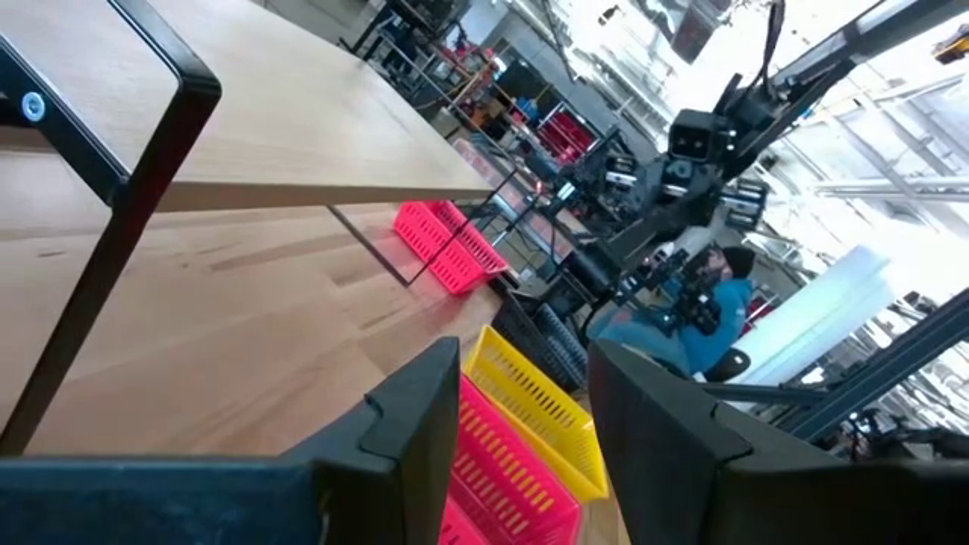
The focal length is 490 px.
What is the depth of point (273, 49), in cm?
30.4
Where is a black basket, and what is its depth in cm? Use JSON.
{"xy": [526, 323], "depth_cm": 61.1}
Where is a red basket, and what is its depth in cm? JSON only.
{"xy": [470, 264], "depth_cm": 63.2}
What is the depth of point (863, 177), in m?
3.274
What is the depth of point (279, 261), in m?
0.414
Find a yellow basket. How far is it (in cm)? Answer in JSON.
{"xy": [550, 421], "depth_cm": 49.4}
